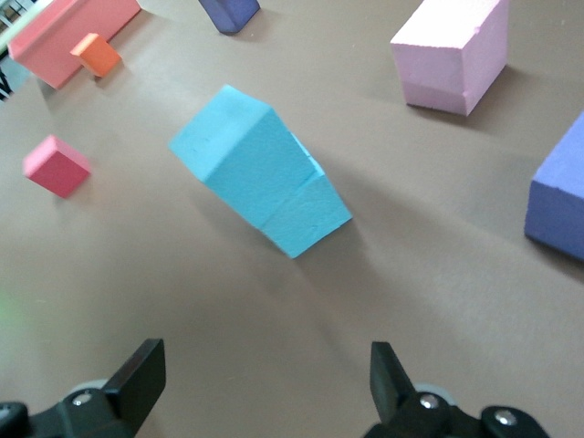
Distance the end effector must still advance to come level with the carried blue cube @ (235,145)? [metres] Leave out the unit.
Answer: 0.045
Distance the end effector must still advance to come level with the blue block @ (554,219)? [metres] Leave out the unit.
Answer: 0.030
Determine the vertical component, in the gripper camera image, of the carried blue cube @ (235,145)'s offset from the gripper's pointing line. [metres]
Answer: 0.097 up
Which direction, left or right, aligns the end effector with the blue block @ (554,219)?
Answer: right
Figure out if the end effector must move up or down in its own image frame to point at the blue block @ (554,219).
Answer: up
